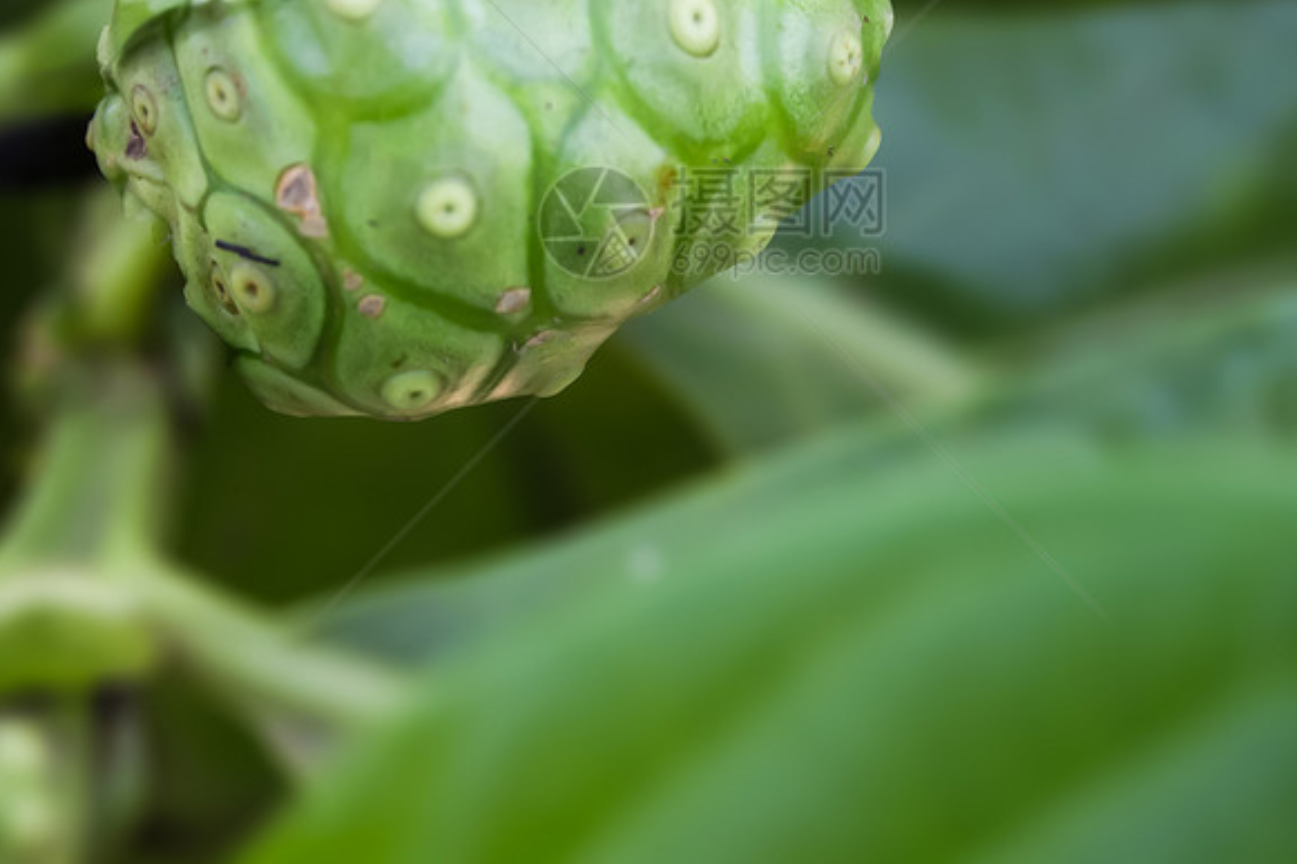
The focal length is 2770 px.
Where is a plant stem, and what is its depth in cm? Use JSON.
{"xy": [271, 670], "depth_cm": 23.4}
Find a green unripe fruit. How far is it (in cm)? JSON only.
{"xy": [487, 72], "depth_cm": 15.9}
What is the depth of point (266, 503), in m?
0.283
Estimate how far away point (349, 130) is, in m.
0.159
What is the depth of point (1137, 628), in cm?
19.2
